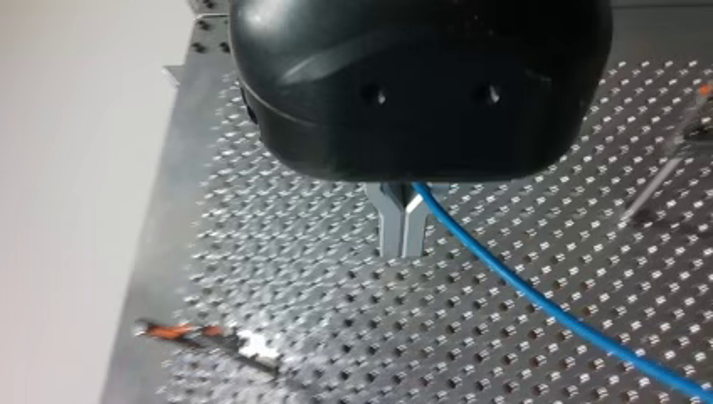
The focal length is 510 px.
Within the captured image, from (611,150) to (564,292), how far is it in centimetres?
13.5

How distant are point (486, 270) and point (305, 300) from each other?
5.84 inches

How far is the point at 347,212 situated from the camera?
0.443m

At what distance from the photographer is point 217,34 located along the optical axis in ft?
1.777

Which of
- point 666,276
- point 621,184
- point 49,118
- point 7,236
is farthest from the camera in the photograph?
point 49,118

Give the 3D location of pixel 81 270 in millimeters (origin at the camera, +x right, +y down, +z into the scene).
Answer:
(-246, 50, 452)

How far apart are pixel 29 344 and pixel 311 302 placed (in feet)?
0.795

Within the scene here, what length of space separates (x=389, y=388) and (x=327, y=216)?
15.1 cm

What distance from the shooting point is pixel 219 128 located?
0.494 m

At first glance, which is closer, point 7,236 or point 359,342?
point 359,342

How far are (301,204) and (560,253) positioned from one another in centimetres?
21.9

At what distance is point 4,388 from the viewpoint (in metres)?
0.417

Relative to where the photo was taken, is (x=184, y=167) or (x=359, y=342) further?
(x=184, y=167)

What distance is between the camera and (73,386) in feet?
1.352

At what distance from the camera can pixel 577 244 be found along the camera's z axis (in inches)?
16.02

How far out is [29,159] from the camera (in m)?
0.508

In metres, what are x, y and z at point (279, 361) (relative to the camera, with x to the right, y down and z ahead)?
(-0.063, 0.116, 0.401)

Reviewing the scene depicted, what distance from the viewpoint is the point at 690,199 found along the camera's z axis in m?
0.411

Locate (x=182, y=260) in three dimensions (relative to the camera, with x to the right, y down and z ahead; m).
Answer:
(-0.155, 0.041, 0.444)

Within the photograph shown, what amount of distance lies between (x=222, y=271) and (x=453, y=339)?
19.9cm

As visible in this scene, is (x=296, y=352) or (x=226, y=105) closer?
(x=296, y=352)

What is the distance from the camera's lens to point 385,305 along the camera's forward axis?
1.332 ft

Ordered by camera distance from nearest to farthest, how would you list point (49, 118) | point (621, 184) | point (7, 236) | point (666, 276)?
point (666, 276), point (621, 184), point (7, 236), point (49, 118)
